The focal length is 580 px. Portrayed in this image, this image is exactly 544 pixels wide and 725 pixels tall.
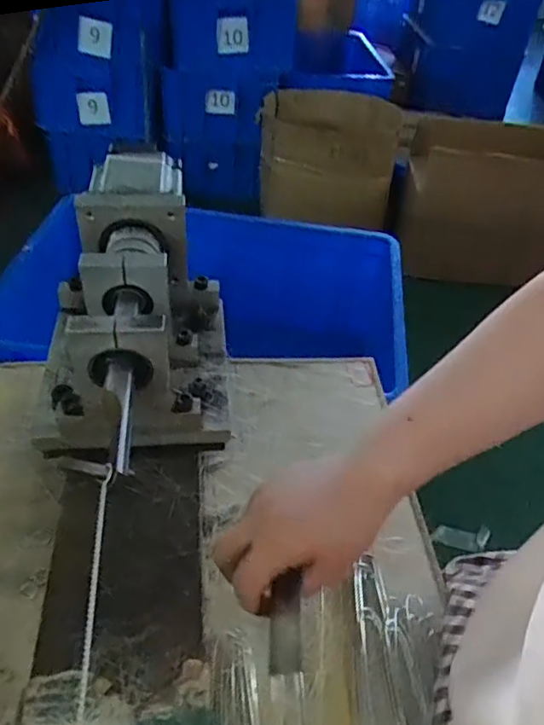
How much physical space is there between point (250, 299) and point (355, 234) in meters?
0.245

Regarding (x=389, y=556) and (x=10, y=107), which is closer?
(x=389, y=556)

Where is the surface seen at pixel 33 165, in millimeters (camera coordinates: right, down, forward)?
(-743, -616, 1801)

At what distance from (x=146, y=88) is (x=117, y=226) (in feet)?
4.273

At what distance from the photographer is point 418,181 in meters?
1.715

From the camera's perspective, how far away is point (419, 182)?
1720 mm

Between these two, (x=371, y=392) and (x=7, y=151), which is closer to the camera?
(x=371, y=392)

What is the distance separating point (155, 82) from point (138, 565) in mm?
1464

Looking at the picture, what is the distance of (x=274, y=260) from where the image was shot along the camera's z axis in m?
1.037

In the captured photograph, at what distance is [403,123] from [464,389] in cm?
142.8

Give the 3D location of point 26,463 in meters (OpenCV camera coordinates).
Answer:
(-0.203, 0.083, 0.477)

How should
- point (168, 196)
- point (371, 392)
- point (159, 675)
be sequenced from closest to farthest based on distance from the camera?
point (159, 675)
point (168, 196)
point (371, 392)

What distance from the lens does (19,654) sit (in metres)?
0.384

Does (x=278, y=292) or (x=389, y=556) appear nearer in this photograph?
(x=389, y=556)

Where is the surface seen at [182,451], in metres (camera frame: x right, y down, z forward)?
(-0.070, 0.070, 0.454)

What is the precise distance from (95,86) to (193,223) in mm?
890

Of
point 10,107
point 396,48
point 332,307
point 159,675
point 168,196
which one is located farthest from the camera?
point 10,107

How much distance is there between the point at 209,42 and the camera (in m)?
1.384

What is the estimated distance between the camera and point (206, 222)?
98.1 cm

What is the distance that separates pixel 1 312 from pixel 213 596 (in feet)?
2.152

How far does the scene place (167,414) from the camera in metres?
0.416

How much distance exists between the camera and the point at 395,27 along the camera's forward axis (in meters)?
1.311

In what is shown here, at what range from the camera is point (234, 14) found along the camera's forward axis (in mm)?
1314
